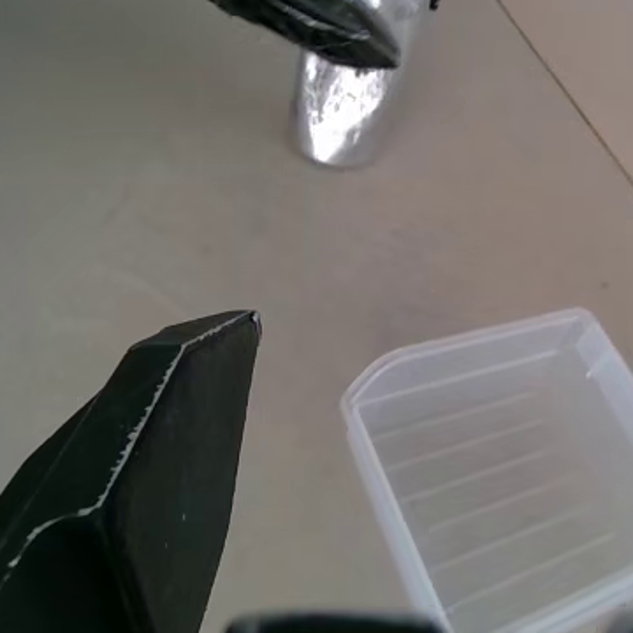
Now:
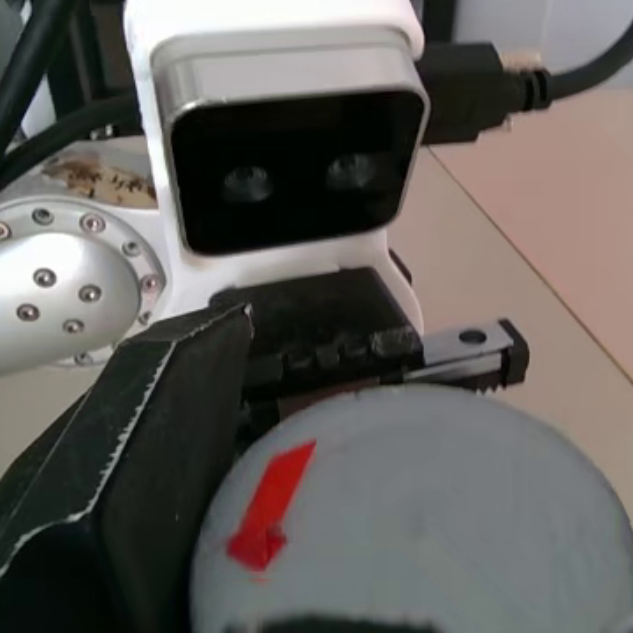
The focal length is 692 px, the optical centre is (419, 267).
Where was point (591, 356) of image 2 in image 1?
[511, 56]
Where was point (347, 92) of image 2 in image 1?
out of view
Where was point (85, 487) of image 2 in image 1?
on the gripper
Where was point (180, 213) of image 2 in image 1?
out of view
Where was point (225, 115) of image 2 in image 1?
out of view
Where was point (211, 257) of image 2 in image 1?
out of view
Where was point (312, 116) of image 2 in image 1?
out of view
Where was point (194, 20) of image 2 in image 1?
out of view
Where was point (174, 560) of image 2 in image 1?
on the gripper
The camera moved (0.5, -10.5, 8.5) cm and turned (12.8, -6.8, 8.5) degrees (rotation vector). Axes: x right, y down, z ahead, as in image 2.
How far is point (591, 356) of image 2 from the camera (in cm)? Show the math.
Match in image 1: (511, 56)
Lens distortion: small
With the camera's turn undone = (511, 56) rotated by (-12.8, 6.8, -8.5) degrees = (570, 197)
Shift in y = 197 − 356 = -159 px
Pixels from centre = 197 − 267 = -70 px
Depth = (focal length × move down − pixels from centre × move ahead) ÷ shift = (692 × (-10.5) − (-70) × 8.5) ÷ (-159) = (-7266 − (-595)) ÷ (-159) = -6671 ÷ (-159) = 42.0 cm
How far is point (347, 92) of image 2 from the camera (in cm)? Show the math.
Match in image 1: out of view, so can't triangulate
Depth ≈ 10.5 cm
